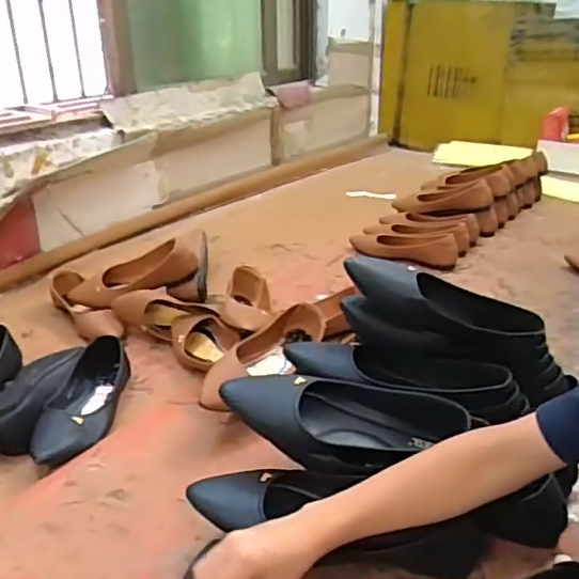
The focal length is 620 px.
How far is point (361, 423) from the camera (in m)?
0.622
